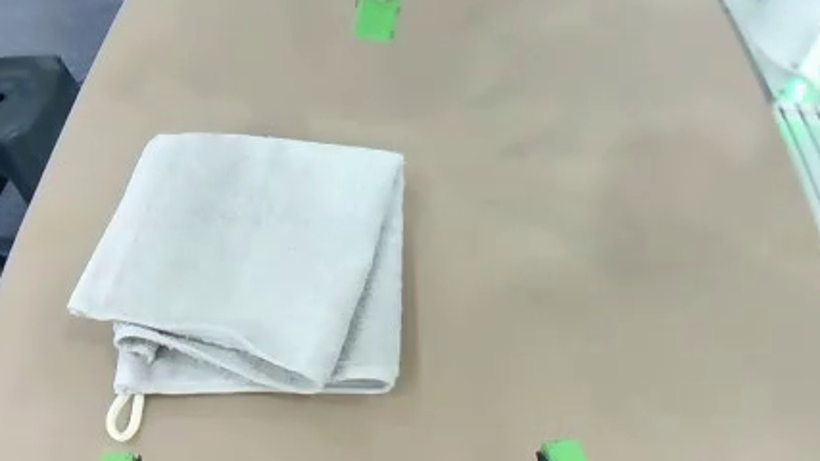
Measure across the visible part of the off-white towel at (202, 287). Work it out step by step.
Actual span ≈ 19.7 cm
Edges: (77, 287), (400, 287)
Apparent span = 400 - 77 = 323 px
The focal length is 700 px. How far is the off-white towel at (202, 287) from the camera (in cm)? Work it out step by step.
Distance from the camera = focal length × actual span / apparent span = 700 × 19.7 / 323 = 42.7 cm
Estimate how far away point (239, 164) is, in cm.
46.0
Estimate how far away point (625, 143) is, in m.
0.494
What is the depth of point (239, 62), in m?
0.569
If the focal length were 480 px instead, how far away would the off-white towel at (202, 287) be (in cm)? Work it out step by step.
Distance from the camera = focal length × actual span / apparent span = 480 × 19.7 / 323 = 29.3 cm
